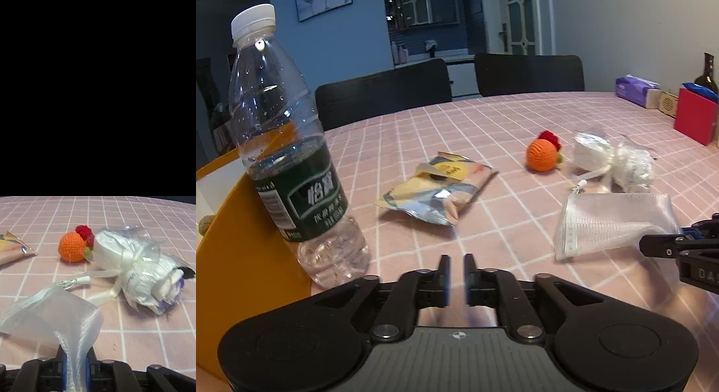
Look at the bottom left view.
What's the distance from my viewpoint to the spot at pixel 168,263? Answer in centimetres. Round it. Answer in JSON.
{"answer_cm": 21}
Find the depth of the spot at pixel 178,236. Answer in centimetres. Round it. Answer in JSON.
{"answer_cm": 40}
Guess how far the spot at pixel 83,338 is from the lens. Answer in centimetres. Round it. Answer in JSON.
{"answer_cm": 13}
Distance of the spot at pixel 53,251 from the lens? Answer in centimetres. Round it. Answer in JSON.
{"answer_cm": 33}
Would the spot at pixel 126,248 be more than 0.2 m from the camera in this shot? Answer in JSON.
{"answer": true}
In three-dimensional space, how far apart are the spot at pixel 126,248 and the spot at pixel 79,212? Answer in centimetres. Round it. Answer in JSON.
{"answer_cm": 29}
